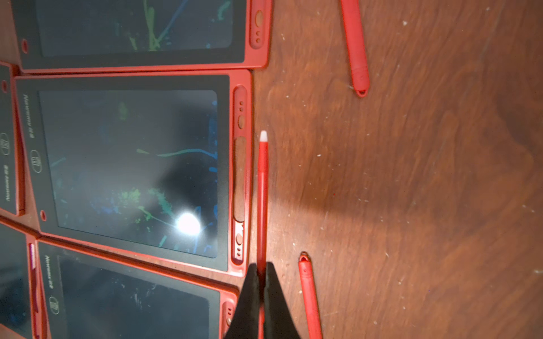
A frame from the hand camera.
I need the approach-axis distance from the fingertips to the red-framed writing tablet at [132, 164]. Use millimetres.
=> Something like 75 millimetres.
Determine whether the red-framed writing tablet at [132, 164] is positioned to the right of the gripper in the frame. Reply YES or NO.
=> NO
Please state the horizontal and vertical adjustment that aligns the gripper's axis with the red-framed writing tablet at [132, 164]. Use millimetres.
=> You'd move 107 millimetres left and 22 millimetres up.
